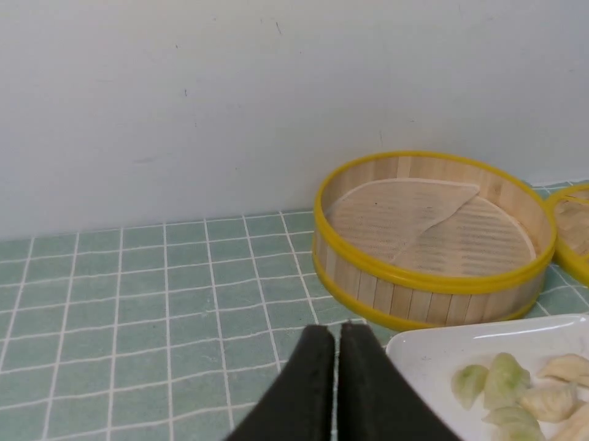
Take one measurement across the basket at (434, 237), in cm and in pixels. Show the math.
Physical size ≈ 25.6 cm
Edge pixels: (313, 241), (554, 241)
Size in pixels = 554 - 313 = 241 px
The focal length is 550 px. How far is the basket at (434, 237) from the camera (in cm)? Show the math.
Distance = focal length × physical size / size in pixels = 550 × 25.6 / 241 = 58.4 cm
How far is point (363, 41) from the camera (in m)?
0.62
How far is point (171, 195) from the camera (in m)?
0.67
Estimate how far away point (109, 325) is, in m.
0.53
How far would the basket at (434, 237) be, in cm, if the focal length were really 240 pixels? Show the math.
Distance = focal length × physical size / size in pixels = 240 × 25.6 / 241 = 25.5 cm
